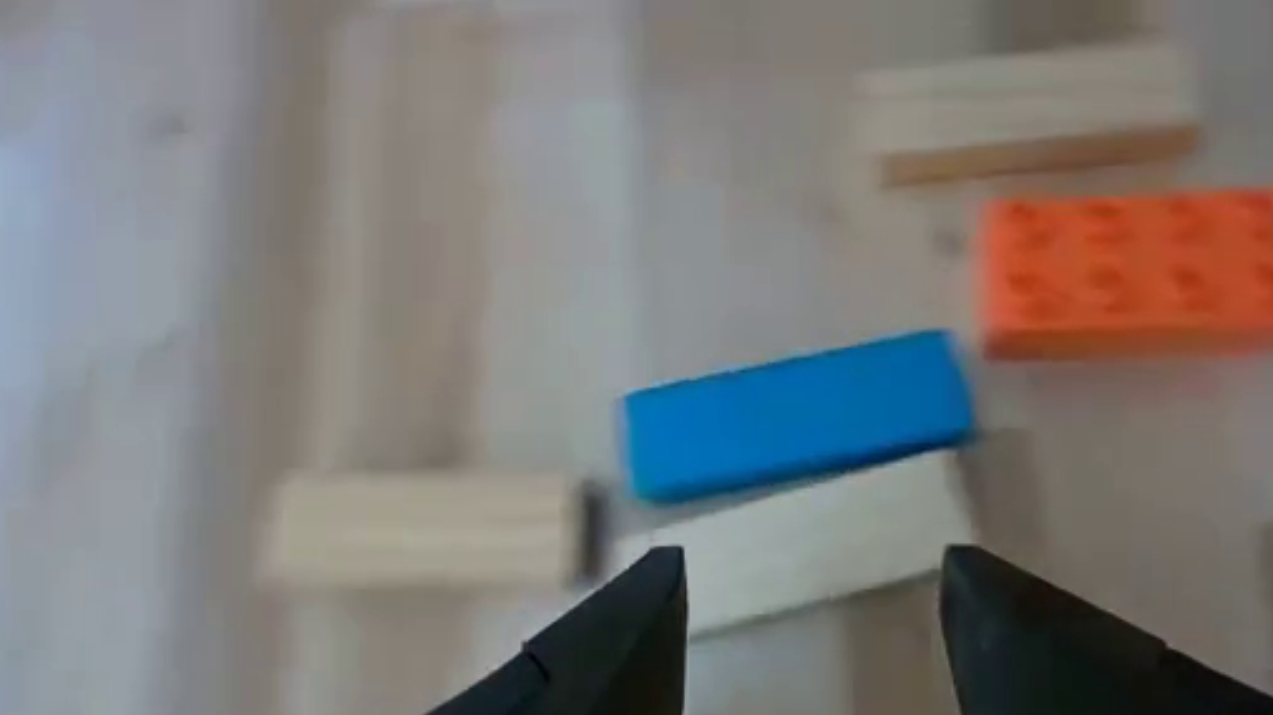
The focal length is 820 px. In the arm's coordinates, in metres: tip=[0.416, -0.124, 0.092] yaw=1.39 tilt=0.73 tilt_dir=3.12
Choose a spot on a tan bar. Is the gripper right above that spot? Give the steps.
Tan bar: pixel (803, 545)
Going straight down, the gripper lands at: (834, 655)
Gap right in the picture ≈ -0.005 m
Gap up in the picture ≈ 0.021 m
Picture right, in the arm's axes = (cos(yaw), sin(yaw)) = (cos(1.39), sin(1.39)) = (0.180, 0.984)
Picture up, in the arm's axes = (-sin(yaw), cos(yaw)) = (-0.984, 0.180)
Move = gap right * picture right + gap up * picture up = -0.005 * (0.180, 0.984) + 0.021 * (-0.984, 0.180) = (-0.022, -0.001) m
Goal = tip + move = (0.416, -0.124) + (-0.022, -0.001) = (0.394, -0.125) m
Distance to move = sqrt((-0.022)^2 + (-0.001)^2) = 0.022 m
Lined up (within 0.02 m)? 0.022 >= 0.02, so no
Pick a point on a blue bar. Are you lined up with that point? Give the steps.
Blue bar: pixel (801, 416)
Going straight down, the gripper lands at: (834, 655)
Gap right in the picture ≈ -0.004 m
Gap up in the picture ≈ 0.049 m
Picture right, in the arm's axes = (cos(yaw), sin(yaw)) = (cos(1.39), sin(1.39)) = (0.180, 0.984)
Picture up, in the arm's axes = (-sin(yaw), cos(yaw)) = (-0.984, 0.180)
Move = gap right * picture right + gap up * picture up = -0.004 * (0.180, 0.984) + 0.049 * (-0.984, 0.180) = (-0.049, 0.005) m
Goal = tip + move = (0.416, -0.124) + (-0.049, 0.005) = (0.367, -0.119) m
Distance to move = sqrt((-0.049)^2 + 0.005^2) = 0.049 m
Lined up (within 0.02 m)? 0.049 >= 0.02, so no
